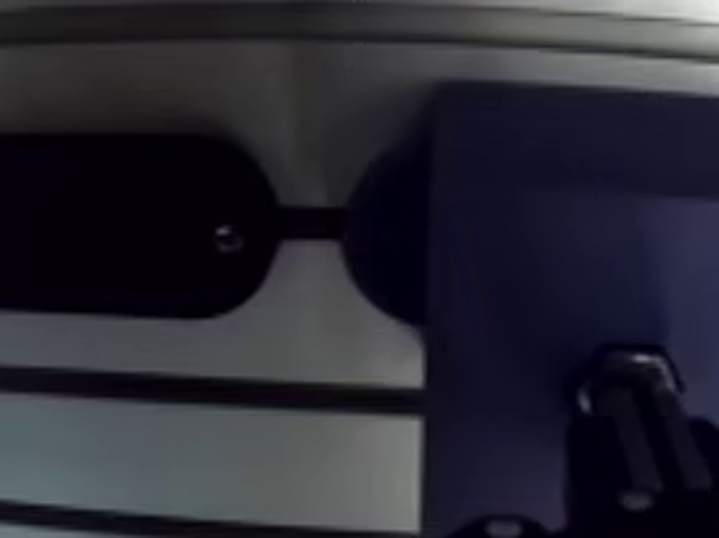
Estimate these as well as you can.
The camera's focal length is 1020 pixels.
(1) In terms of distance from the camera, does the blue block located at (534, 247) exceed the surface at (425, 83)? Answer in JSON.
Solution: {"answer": false}
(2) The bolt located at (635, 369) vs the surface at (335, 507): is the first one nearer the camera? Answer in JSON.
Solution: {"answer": true}
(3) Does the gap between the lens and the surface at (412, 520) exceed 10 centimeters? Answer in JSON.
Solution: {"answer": true}
